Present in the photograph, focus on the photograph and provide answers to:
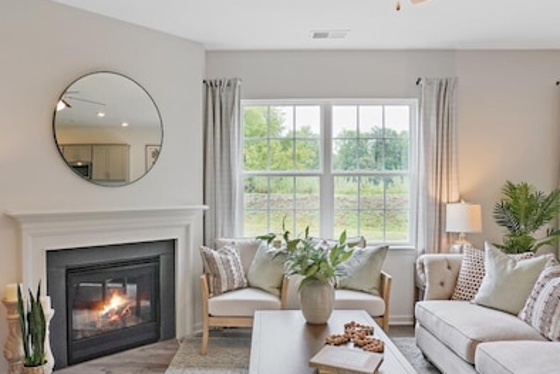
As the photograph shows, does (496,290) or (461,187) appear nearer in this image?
(496,290)

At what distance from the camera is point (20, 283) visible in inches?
116

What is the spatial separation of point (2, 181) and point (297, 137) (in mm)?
2713

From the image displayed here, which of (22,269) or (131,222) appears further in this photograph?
(131,222)

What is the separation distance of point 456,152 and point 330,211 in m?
1.37

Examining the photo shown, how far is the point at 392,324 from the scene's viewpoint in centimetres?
438

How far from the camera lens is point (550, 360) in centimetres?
221

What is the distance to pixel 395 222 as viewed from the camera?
4.60 m

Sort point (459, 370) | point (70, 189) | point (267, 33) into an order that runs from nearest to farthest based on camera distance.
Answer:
point (459, 370)
point (70, 189)
point (267, 33)

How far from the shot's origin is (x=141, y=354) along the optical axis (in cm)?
347

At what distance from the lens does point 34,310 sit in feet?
8.95

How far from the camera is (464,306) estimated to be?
321 cm

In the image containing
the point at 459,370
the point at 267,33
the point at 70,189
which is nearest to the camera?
the point at 459,370

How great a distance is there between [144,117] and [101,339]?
6.11ft

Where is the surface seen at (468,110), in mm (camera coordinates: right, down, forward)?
(1888, -769, 4544)

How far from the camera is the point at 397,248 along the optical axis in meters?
4.47

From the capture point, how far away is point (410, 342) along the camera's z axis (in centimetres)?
387

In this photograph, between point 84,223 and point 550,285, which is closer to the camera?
point 550,285

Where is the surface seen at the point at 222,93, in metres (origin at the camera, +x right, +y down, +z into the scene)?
(-0.57, -0.92, 4.29)

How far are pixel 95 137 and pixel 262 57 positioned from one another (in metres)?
1.89

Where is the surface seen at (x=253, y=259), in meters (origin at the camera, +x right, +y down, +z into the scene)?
(-0.25, 0.67, 3.97)

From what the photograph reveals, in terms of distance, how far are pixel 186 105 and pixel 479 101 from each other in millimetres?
2923

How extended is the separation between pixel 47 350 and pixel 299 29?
10.4 ft
